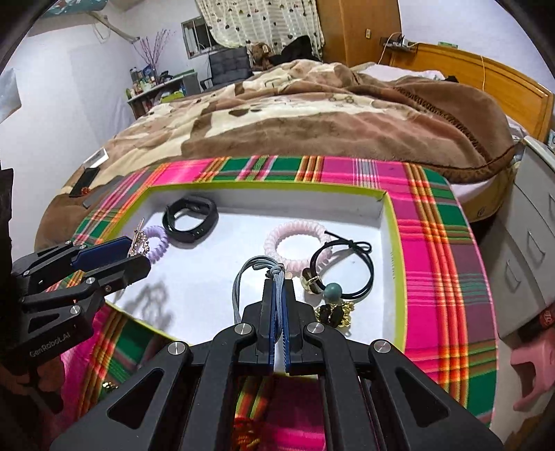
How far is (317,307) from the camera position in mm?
143

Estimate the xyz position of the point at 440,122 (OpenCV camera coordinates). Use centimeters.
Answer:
(49.4, -33.2, 43.4)

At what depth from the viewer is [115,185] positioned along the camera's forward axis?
0.352 metres

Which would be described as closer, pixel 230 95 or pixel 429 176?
pixel 429 176

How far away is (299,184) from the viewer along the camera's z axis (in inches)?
7.56

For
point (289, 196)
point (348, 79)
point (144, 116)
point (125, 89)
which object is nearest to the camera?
point (289, 196)

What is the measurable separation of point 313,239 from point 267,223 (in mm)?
49

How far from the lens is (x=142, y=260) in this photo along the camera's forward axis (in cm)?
13.1

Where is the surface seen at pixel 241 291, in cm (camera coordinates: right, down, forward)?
(-2.7, 4.6, 16.1)

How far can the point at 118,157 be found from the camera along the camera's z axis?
1.998 feet

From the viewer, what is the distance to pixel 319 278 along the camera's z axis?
14.6cm

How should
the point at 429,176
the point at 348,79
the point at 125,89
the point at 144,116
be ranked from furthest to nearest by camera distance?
the point at 125,89 → the point at 144,116 → the point at 348,79 → the point at 429,176

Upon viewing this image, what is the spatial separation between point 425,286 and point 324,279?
0.086 m

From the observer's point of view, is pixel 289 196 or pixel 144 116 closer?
pixel 289 196

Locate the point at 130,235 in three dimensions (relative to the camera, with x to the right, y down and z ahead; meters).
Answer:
(-0.181, 0.003, 0.221)

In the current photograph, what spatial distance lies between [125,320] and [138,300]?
0.026m

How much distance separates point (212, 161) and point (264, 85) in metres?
0.944

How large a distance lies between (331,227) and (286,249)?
0.157ft

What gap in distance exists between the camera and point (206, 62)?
1788mm

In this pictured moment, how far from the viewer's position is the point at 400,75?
86.4cm

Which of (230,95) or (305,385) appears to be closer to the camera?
(305,385)

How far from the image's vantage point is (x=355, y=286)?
0.150m

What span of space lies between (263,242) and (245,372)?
0.437 ft
